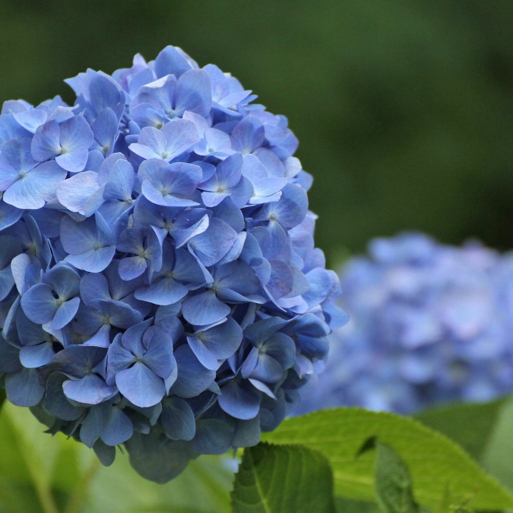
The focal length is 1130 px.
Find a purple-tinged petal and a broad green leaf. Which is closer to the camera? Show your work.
Purple-tinged petal: pixel (88, 390), depth ≈ 39.8 cm
Broad green leaf: pixel (409, 443), depth ≈ 48.0 cm
Compare the depths: 39.8 < 48.0
Closer: purple-tinged petal
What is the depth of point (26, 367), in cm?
40.6
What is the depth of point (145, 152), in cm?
40.8
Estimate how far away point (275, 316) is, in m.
0.42
